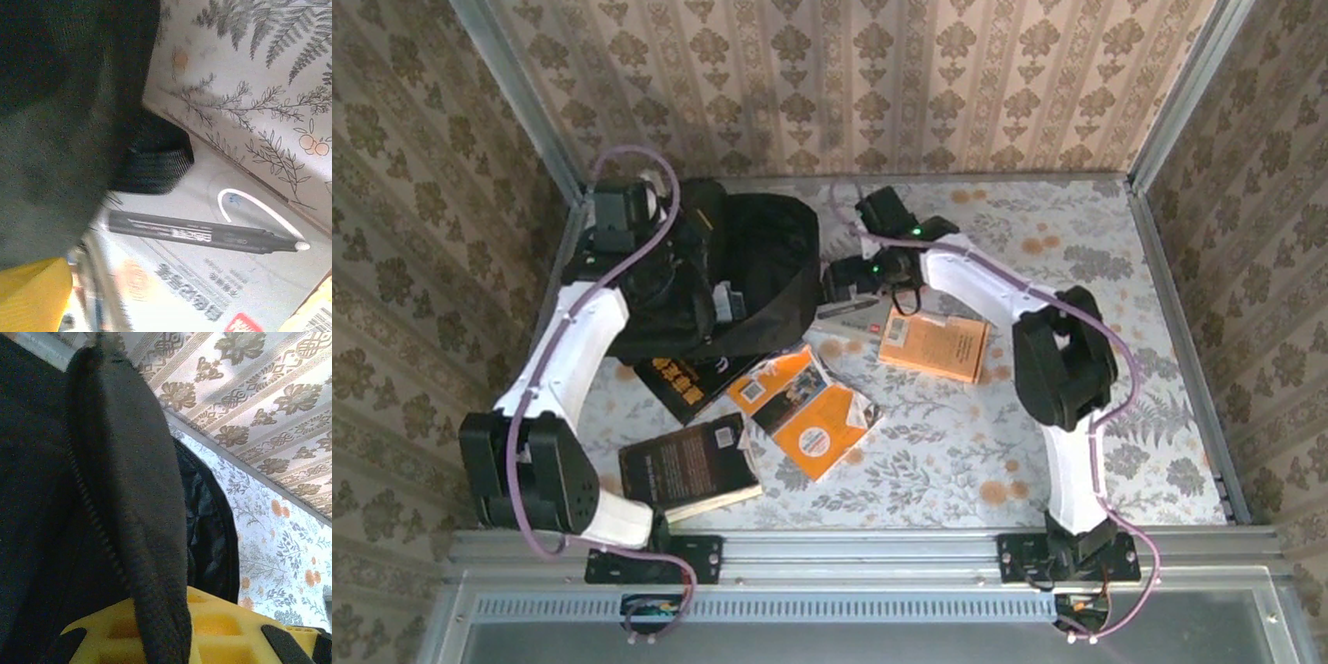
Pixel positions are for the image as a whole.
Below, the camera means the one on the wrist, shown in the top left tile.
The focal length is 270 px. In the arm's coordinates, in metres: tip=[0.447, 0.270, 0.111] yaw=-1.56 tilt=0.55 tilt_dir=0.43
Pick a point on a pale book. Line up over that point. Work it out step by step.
Pale book: pixel (186, 293)
Where the gripper would land: (229, 236)
Offset right in the picture ≈ -0.026 m
Offset up in the picture ≈ -0.034 m
Picture right, in the arm's axes = (cos(yaw), sin(yaw)) = (cos(-1.56), sin(-1.56)) = (0.011, -1.000)
Picture up, in the arm's axes = (-sin(yaw), cos(yaw)) = (1.000, 0.011)
Move = offset right × picture right + offset up × picture up = -0.026 × (0.011, -1.000) + (-0.034) × (1.000, 0.011) = (-0.034, 0.026) m
New position = tip + move = (0.447, 0.270) + (-0.034, 0.026) = (0.413, 0.296) m
Distance to move = √((-0.034)² + 0.026²) = 0.043 m
Already lined up (within 0.02 m)? 0.043 ≥ 0.02, so no
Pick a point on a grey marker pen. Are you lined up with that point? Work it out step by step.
Grey marker pen: pixel (200, 233)
Where the gripper would land: (229, 236)
Offset right in the picture ≈ -0.017 m
Offset up in the picture ≈ 0.001 m
Picture right, in the arm's axes = (cos(yaw), sin(yaw)) = (cos(-1.56), sin(-1.56)) = (0.011, -1.000)
Picture up, in the arm's axes = (-sin(yaw), cos(yaw)) = (1.000, 0.011)
Move = offset right × picture right + offset up × picture up = -0.017 × (0.011, -1.000) + 0.001 × (1.000, 0.011) = (0.001, 0.017) m
New position = tip + move = (0.447, 0.270) + (0.001, 0.017) = (0.448, 0.287) m
Distance to move = √(0.001² + 0.017²) = 0.017 m
Lined up (within 0.02 m)? 0.017 < 0.02, so yes
